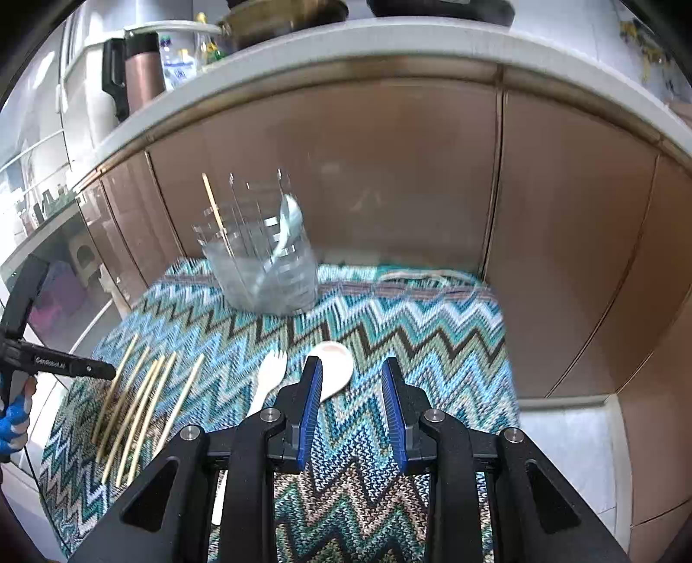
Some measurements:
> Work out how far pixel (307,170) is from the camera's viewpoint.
Around 33.6 centimeters.
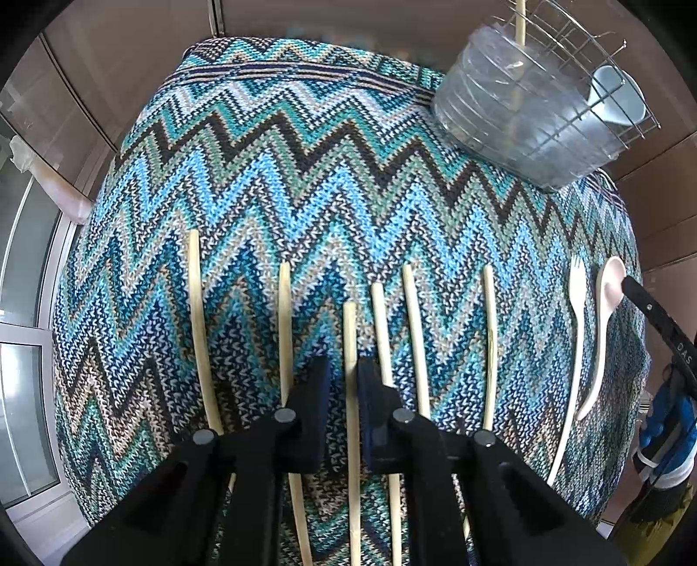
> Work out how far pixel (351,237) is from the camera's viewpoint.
Around 13.3 centimeters.
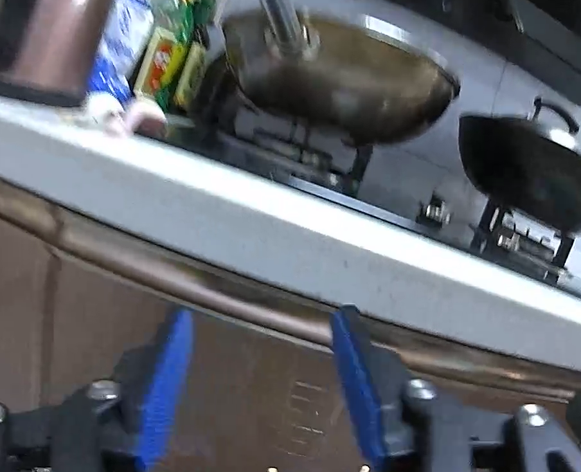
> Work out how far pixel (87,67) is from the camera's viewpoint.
Around 32.8 centimeters.
